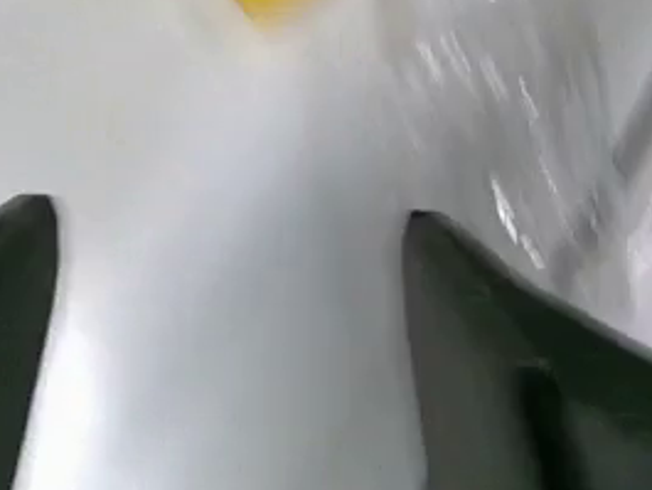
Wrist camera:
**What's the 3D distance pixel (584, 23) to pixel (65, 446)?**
approximately 8.8 in

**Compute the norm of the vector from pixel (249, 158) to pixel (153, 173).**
approximately 1.2 in

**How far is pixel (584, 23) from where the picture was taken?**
approximately 13.4 in

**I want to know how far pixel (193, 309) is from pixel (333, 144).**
approximately 2.8 in

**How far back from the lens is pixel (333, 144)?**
approximately 12.7 in

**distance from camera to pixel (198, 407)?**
approximately 12.1 in

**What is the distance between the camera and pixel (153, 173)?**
approximately 12.3 in

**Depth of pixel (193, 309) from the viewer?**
approximately 12.2 in

